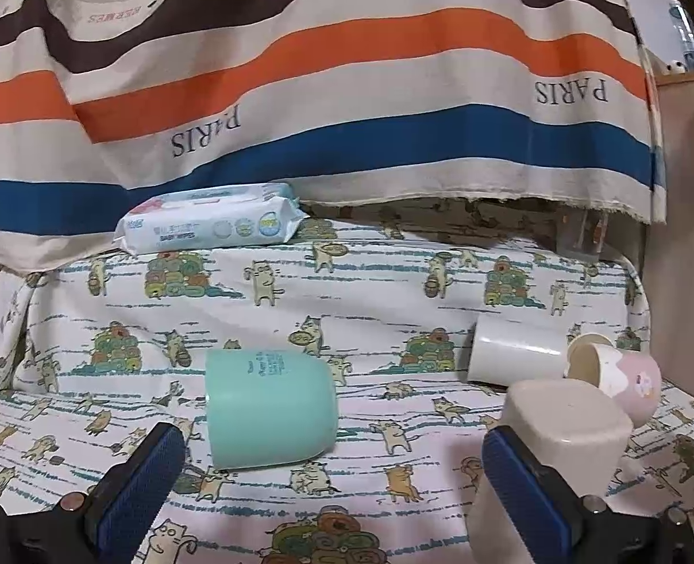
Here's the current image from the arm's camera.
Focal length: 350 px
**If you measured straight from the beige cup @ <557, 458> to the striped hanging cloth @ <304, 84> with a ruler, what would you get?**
0.45 m.

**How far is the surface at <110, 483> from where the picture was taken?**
0.06 m.

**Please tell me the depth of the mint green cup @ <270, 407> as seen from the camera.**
0.22 m.

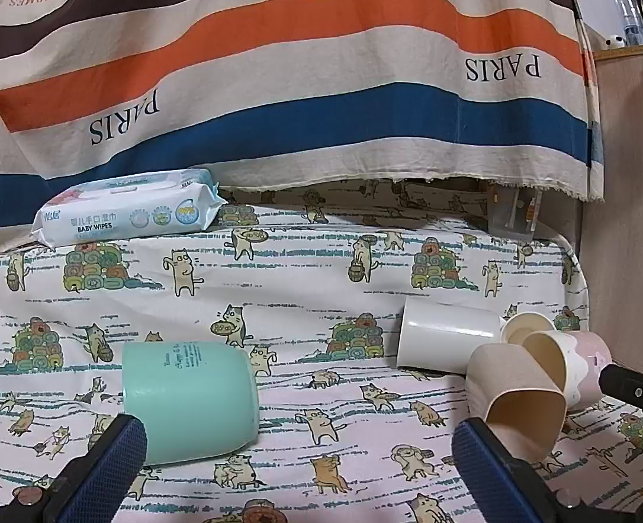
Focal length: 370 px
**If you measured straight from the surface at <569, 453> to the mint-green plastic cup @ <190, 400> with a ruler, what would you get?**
0.31 m.

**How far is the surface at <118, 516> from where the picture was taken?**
0.16 m.

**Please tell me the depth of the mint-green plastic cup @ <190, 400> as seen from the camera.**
0.21 m.

